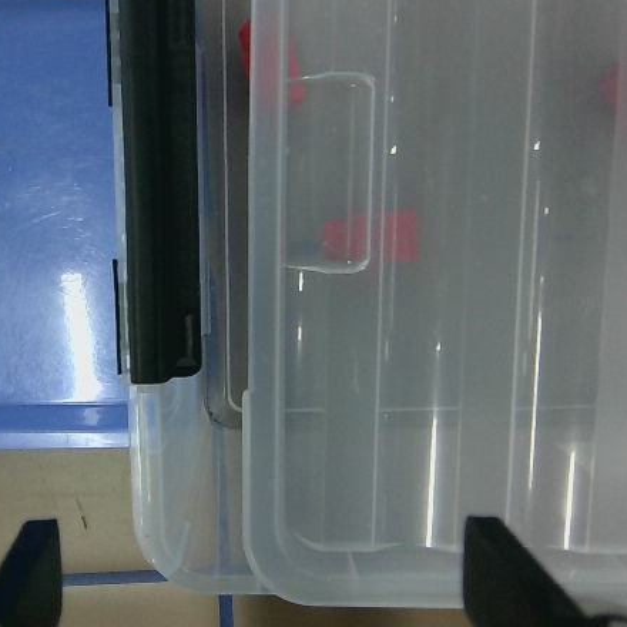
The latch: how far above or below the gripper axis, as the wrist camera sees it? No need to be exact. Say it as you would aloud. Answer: Up by nine centimetres
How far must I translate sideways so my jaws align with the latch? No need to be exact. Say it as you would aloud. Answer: Left by four centimetres
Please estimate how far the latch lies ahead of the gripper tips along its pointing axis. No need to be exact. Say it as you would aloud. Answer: Fourteen centimetres
